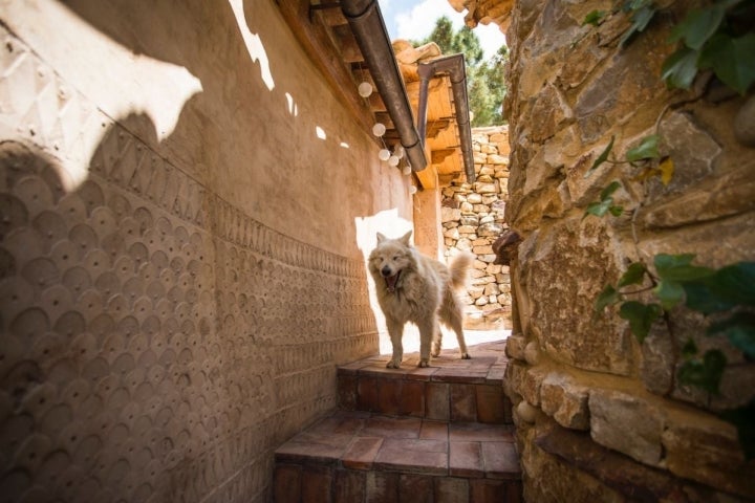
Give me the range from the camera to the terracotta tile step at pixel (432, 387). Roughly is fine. 82 inches
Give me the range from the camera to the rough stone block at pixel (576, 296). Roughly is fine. 45 inches
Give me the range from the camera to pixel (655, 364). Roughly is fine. 38 inches
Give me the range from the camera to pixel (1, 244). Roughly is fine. 36 inches
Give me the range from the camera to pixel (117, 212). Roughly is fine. 44 inches
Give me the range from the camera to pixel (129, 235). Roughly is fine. 46 inches
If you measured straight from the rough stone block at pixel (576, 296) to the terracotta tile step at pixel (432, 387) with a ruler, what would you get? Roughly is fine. 45 inches
